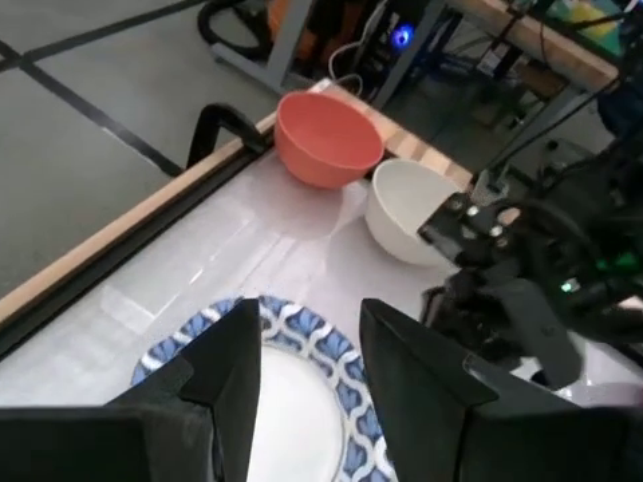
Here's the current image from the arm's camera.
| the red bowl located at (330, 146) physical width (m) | 0.146 |
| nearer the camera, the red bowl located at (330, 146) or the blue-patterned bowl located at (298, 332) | blue-patterned bowl |
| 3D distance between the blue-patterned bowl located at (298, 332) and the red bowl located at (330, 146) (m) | 0.298 |
